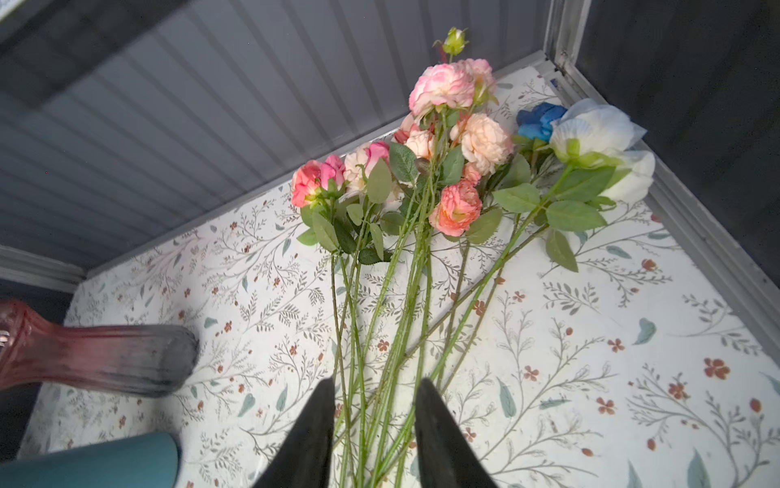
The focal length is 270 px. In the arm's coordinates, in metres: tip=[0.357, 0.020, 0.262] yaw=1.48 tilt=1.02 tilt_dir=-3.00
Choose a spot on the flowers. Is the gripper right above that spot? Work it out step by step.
Flowers: pixel (422, 190)
Spot straight below the gripper: (458, 402)
Error right in the image ≈ -0.010 m
Error up in the image ≈ 0.226 m
Image right, in the arm's axes = (cos(yaw), sin(yaw)) = (cos(1.48), sin(1.48)) = (0.091, 0.996)
Image up, in the arm's axes = (-sin(yaw), cos(yaw)) = (-0.996, 0.091)
Move = error right · image right + error up · image up = -0.010 · (0.091, 0.996) + 0.226 · (-0.996, 0.091) = (-0.226, 0.011) m
Goal = tip + move = (0.357, 0.020) + (-0.226, 0.011) = (0.131, 0.031) m
Distance to move = √((-0.226)² + 0.011²) = 0.226 m
Lined up (within 0.02 m)? 0.226 ≥ 0.02, so no
